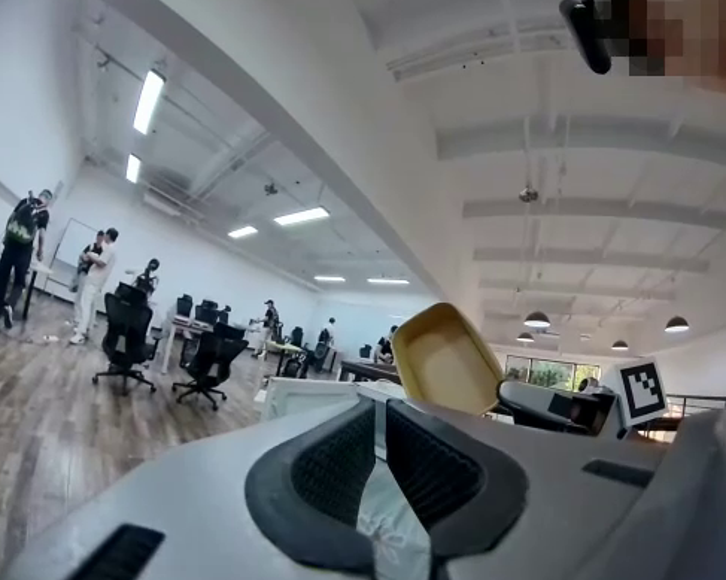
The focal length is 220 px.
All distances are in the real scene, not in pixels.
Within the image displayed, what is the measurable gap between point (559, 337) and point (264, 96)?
7.550 m

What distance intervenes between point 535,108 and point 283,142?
8.062 feet

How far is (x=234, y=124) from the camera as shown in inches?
99.44

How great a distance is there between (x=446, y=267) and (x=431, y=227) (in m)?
0.920

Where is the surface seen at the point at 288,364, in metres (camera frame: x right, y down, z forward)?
(-1.246, 1.237, 3.584)

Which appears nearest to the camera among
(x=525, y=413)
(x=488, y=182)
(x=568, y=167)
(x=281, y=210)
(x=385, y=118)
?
(x=525, y=413)

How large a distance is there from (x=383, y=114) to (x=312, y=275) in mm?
5721

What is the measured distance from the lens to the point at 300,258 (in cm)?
680.9

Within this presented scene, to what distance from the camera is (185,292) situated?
4.950 m

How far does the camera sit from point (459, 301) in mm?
4334

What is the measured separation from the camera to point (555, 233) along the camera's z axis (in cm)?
329.4

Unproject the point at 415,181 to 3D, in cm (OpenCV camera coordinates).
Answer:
(52.7, -112.7, 214.8)

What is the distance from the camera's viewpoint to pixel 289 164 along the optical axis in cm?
346.7

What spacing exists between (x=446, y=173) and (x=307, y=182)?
2465 millimetres

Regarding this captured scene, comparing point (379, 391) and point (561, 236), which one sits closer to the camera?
point (379, 391)

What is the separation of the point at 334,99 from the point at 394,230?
112.1 centimetres

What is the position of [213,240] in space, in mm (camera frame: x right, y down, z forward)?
(-3993, -1303, 5424)

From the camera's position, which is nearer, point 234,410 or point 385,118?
point 385,118

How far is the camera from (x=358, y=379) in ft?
5.161

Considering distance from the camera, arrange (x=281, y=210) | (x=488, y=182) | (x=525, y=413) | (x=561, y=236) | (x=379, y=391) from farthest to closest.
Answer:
1. (x=281, y=210)
2. (x=561, y=236)
3. (x=488, y=182)
4. (x=379, y=391)
5. (x=525, y=413)

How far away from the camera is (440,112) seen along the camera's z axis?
2.047 meters

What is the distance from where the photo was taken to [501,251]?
14.647ft

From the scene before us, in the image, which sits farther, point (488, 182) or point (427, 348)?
point (488, 182)
